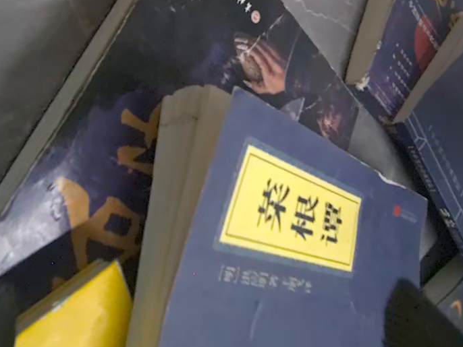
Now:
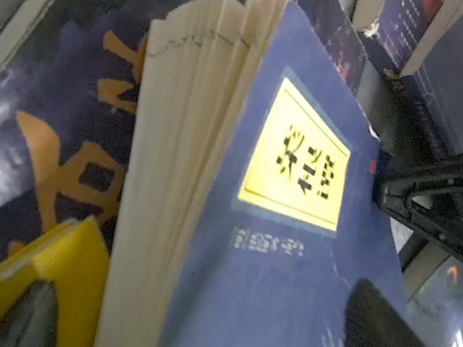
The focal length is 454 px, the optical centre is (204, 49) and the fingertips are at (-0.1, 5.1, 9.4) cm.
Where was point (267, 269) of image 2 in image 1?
[268, 302]
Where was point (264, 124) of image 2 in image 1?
[236, 182]
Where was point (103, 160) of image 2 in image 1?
[122, 211]
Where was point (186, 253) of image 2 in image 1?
[181, 286]
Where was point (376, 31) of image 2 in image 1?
[367, 84]
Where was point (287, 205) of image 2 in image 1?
[283, 248]
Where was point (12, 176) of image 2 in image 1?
[54, 227]
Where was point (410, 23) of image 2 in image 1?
[401, 73]
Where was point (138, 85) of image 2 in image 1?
[152, 151]
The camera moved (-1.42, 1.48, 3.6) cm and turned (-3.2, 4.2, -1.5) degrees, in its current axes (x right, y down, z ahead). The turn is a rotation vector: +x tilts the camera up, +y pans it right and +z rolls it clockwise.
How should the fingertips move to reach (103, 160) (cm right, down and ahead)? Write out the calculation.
Match in image 1: (122, 211)
Lens distortion: small, but non-square pixels can throw off triangulation
Depth by eye ~ 12.0 cm
Right of the camera ~ -2.7 cm
Down from the camera ~ 2.7 cm
From the fingertips = (right, down, depth) - fingertips = (-2.7, 2.7, 12.0) - (-0.1, 5.1, 9.4) = (-2.6, -2.4, 2.6) cm
Is that point where the fingertips would close? no
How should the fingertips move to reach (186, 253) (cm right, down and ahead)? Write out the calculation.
Match in image 1: (181, 286)
Lens distortion: small
Corrected for the turn = (181, 286) rotated by (3.2, -4.2, 1.5) degrees = (143, 255)
Disparity in x = 143 - 186 = -43 px
Pixels from centre = 143 - 204 = -61 px
Depth = (focal length * move right - pixels from centre * move ahead) / disparity = (454 * (-1.42) - (-61) * 3.6) / (-43) = (-644.68 - (-219.6)) / (-43) = -425.08 / (-43) = 9.9 cm
Right of the camera ~ -0.4 cm
Down from the camera ~ 4.2 cm
From the fingertips = (right, down, depth) - fingertips = (-0.4, 4.2, 9.9) - (-0.1, 5.1, 9.4) = (-0.3, -0.9, 0.5) cm
Is that point where the fingertips would close? maybe
